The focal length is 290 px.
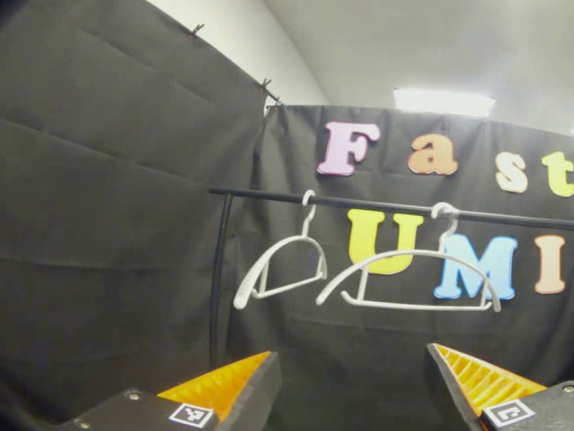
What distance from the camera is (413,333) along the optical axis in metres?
0.982

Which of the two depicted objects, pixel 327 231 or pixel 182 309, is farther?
pixel 327 231

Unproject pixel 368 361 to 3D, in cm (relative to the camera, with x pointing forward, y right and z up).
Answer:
(102.0, 31.5, -71.9)

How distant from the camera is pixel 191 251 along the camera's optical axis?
1125mm

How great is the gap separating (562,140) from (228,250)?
1.768m

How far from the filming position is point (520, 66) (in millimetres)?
1730

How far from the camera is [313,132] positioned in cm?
147.7

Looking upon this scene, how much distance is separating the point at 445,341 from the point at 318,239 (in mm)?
776

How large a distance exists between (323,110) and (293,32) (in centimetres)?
174.3

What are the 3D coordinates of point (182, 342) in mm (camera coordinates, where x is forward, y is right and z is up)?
(1003, -459, -585)

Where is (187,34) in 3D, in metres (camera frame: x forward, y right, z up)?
(1.026, -0.542, 0.958)

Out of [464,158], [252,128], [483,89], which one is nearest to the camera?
[464,158]

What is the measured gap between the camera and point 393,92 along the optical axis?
10.258 ft

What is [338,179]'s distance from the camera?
1355 mm

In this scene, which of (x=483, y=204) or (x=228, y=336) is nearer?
(x=483, y=204)

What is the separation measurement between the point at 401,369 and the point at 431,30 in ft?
10.113

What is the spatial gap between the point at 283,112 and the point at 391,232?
3.228 ft

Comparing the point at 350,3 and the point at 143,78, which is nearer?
the point at 143,78

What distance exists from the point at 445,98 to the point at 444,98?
0.036ft

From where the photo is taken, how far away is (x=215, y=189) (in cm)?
72.8

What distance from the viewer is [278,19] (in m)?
2.162

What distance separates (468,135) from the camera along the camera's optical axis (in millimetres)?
1150

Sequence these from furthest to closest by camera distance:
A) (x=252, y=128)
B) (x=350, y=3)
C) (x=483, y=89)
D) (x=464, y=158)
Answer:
(x=483, y=89) > (x=350, y=3) > (x=252, y=128) > (x=464, y=158)
